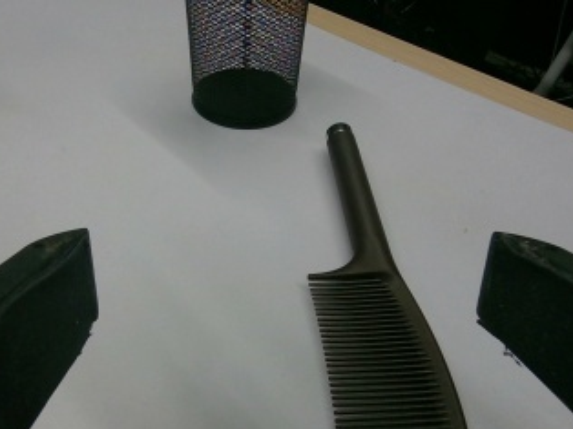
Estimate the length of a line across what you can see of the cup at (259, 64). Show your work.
Actual size ≈ 7.7 cm
Opposite edges: (190, 64), (300, 64)
Size in pixels = 300 - 190 = 110 px
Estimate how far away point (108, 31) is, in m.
0.40
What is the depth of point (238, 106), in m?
0.28
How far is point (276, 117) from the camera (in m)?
0.29
